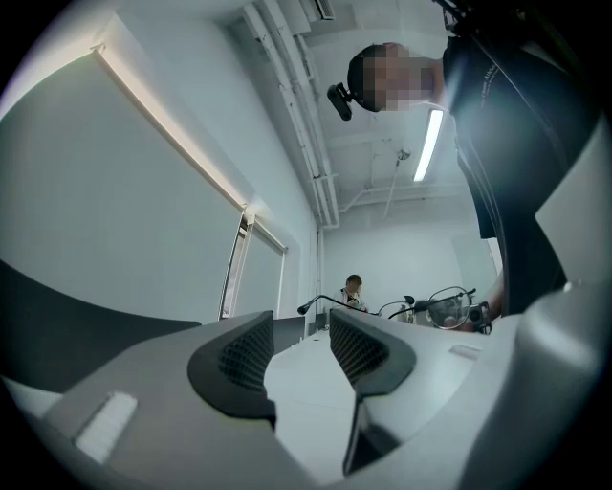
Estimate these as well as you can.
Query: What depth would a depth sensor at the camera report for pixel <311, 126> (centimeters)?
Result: 135.3
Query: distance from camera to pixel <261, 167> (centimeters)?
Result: 98.7
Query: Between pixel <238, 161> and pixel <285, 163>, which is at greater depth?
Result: pixel <285, 163>
